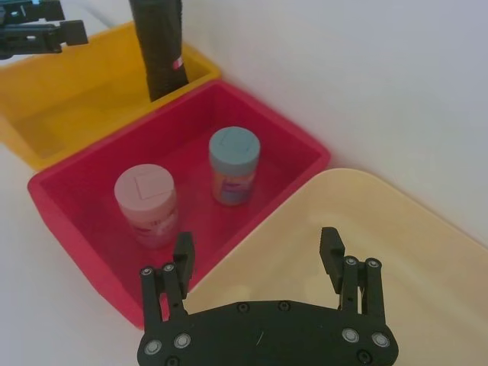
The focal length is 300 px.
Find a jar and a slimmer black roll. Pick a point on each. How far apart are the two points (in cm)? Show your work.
Jar: pixel (234, 145), depth ≈ 28.8 cm
Slimmer black roll: pixel (156, 17), depth ≈ 29.1 cm
Difference across the image ≈ 14.8 cm
Depth difference = 29.1 − 28.8 = 0.3 cm
Distance = √(difference across the image² + depth difference²) = √(14.8² + 0.3²) = 14.8 cm
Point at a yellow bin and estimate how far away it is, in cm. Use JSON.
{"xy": [63, 101], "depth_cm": 41.6}
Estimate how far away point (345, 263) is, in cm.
15.0
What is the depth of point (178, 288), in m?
0.14
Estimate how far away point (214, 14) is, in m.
0.35
